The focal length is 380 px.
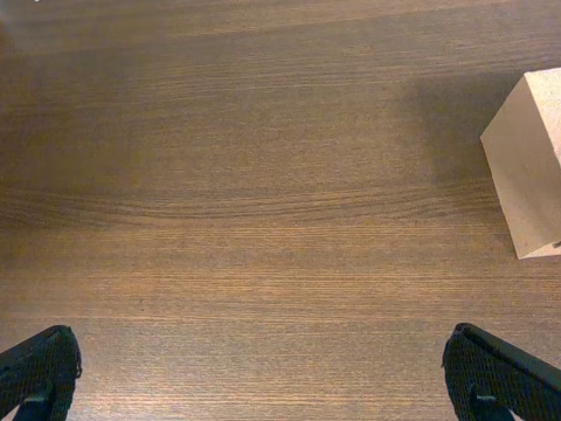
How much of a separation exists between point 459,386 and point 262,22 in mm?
514

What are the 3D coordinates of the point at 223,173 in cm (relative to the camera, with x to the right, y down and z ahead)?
(-6.4, -4.2, 42.8)

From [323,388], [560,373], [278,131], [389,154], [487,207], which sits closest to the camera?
[560,373]

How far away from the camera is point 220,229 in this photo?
1.322ft

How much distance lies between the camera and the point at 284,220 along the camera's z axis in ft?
1.305

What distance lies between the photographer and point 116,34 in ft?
1.763

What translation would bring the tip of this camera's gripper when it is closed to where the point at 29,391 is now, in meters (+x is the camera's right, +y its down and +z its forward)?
(-0.047, 0.003, -0.020)

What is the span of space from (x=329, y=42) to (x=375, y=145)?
0.160m

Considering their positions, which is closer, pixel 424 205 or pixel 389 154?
pixel 424 205

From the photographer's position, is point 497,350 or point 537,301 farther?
point 537,301

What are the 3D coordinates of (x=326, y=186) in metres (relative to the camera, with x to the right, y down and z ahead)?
(0.049, -0.026, 0.406)

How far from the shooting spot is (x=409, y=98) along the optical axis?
0.434 m

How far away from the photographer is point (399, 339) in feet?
1.123

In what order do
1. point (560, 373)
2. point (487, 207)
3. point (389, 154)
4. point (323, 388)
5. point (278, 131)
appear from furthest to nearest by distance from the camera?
point (278, 131)
point (389, 154)
point (487, 207)
point (323, 388)
point (560, 373)

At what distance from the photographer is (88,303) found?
0.391 meters

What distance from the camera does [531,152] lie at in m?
0.314

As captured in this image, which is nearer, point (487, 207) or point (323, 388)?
point (323, 388)

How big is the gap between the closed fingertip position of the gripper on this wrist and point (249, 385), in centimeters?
27.9

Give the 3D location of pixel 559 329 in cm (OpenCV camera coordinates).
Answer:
(23.9, 10.2, 32.9)

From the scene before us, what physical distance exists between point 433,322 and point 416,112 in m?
0.225

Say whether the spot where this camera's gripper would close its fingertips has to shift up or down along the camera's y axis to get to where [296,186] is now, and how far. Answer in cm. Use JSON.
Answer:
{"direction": "up", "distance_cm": 6.0}

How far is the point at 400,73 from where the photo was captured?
17.65 inches

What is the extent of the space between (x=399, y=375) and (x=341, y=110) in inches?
11.11

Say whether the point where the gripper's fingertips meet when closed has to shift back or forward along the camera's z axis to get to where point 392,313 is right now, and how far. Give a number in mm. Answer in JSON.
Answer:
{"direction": "forward", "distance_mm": 256}

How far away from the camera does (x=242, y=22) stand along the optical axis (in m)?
0.512

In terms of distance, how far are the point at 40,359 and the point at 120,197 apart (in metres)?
0.384

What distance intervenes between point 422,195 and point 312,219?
114 millimetres
